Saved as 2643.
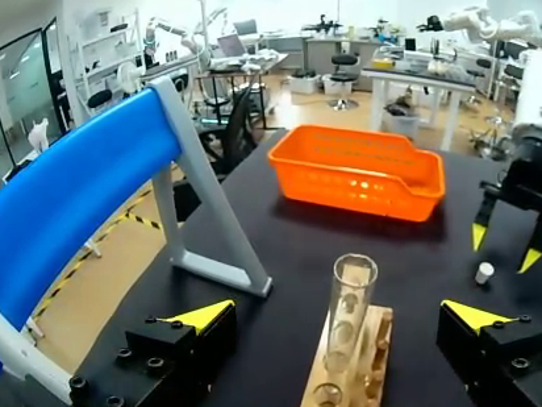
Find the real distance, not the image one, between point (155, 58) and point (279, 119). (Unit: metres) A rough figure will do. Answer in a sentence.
I'd say 3.2m.
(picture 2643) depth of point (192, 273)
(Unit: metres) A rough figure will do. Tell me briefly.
Close to 0.4m.
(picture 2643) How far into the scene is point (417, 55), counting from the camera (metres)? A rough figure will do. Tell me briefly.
1.5m, roughly.
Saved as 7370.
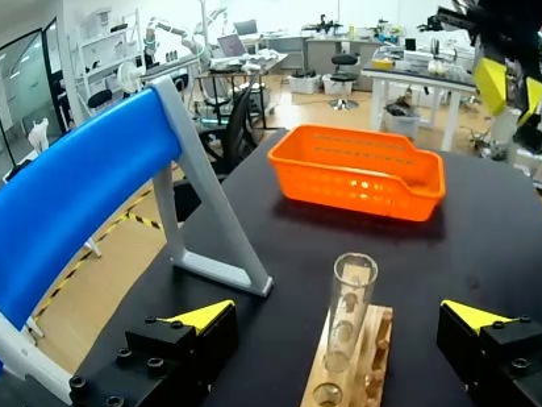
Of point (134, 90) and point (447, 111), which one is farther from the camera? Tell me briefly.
Farther: point (447, 111)
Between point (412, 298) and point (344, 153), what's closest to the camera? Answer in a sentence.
It looks like point (412, 298) is nearer.
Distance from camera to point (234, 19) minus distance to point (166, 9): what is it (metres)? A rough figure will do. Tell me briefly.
About 0.9m.
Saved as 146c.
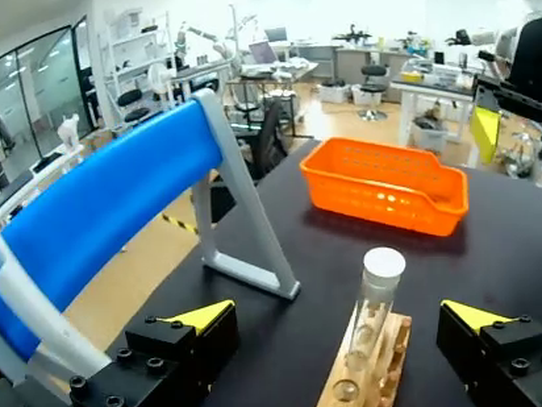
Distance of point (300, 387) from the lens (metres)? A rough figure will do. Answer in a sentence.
I'd say 0.3m.
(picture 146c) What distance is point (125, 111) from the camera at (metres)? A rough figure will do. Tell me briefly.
Around 3.7m.
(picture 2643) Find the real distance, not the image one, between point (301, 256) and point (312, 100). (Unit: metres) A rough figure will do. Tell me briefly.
About 3.3m apart.
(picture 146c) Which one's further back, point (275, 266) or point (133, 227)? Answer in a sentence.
The farther one is point (275, 266).
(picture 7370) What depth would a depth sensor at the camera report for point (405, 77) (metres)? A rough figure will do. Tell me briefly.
Roughly 1.3m from the viewpoint.
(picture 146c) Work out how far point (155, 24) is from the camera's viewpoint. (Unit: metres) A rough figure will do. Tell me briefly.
Close to 3.9m.
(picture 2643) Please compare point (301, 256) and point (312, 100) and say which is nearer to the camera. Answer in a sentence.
Point (301, 256) sits closer.
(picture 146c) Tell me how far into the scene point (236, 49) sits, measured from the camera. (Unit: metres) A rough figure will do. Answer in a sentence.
It's 2.6m away.
